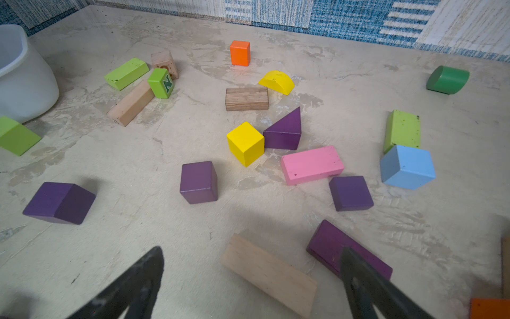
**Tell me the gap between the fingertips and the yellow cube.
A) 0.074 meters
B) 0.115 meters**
B

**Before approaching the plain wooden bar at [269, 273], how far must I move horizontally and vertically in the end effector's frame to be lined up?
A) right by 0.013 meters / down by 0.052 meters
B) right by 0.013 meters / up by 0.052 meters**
A

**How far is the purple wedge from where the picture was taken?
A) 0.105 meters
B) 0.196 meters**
B

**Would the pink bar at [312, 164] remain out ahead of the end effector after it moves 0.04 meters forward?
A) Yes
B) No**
A

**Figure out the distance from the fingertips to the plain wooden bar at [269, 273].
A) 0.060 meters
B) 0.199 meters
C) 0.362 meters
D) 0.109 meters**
A

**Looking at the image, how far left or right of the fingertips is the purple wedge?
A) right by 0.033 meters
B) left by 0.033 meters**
A

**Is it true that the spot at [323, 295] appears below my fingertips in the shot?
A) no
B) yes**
B

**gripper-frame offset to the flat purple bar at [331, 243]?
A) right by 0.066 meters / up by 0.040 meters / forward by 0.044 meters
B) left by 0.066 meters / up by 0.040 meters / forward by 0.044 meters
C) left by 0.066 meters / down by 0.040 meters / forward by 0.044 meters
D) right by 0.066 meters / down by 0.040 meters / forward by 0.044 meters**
D

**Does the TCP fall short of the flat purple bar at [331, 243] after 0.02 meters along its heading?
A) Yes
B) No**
A

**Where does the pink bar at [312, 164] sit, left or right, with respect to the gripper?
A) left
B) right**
B

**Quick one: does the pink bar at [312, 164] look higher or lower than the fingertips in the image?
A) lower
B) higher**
B

